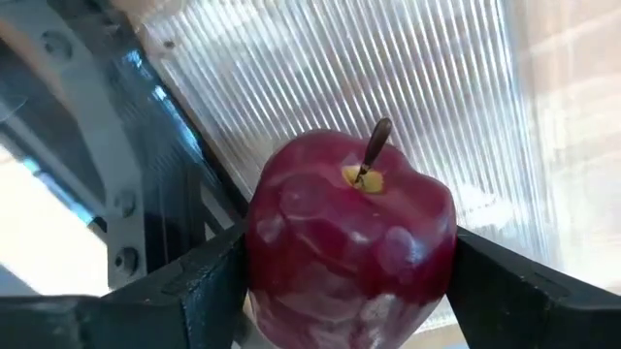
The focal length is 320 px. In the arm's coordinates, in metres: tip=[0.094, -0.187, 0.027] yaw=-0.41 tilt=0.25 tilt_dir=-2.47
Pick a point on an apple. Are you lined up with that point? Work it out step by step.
Apple: at (350, 241)
Going straight down, the gripper lands at: (342, 232)
Gap right in the picture ~ 0.002 m
Gap up in the picture ~ 0.023 m (measured parallel to the ground, though from here the point appears below the landing spot)
Picture right, in the arm's axes = (cos(yaw), sin(yaw)) = (cos(-0.41), sin(-0.41)) = (0.917, -0.399)
Picture up, in the arm's axes = (-sin(yaw), cos(yaw)) = (0.399, 0.917)
Move = gap right * picture right + gap up * picture up = 0.002 * (0.917, -0.399) + 0.023 * (0.399, 0.917) = (0.011, 0.020) m
New position = tip + move = (0.094, -0.187) + (0.011, 0.020) = (0.105, -0.167) m
Distance to move = sqrt(0.011**2 + 0.020**2) = 0.023 m
Lined up (within 0.02 m)? 0.023 >= 0.02, so no
